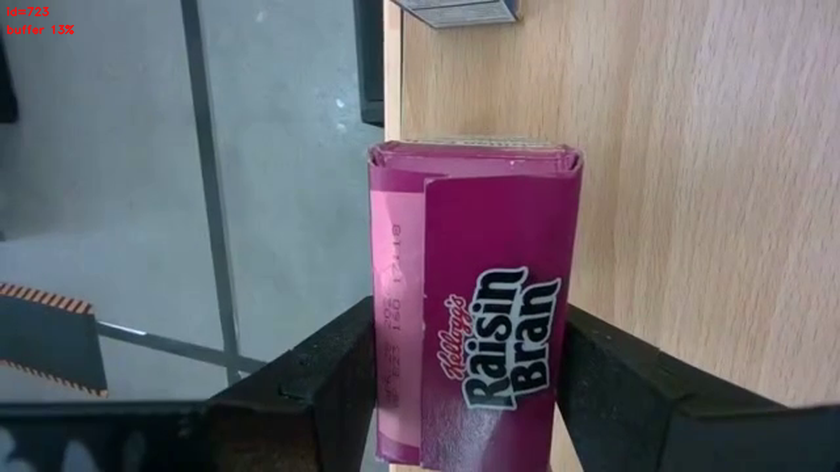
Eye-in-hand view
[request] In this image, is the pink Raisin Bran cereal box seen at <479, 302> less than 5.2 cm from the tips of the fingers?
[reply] yes
